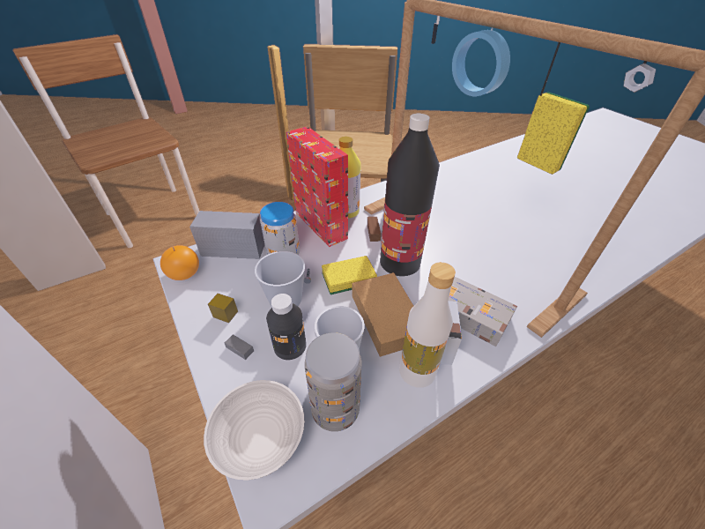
Operator: Report the depth value at the block at pixel (x=228, y=234). Give it in meters. Number only.
Robot: 0.744
Operator: Quick one: depth of the box at pixel (x=481, y=311)? Give it in meters. Number only.
Robot: 0.640
Operator: How far off is the surface at (x=197, y=232) from whoever took this picture? Give it in meters. Number only.
Robot: 0.745
Operator: Distance from camera to the surface at (x=422, y=142): does it exceed 0.4 meters? (Y/N)
Robot: Y
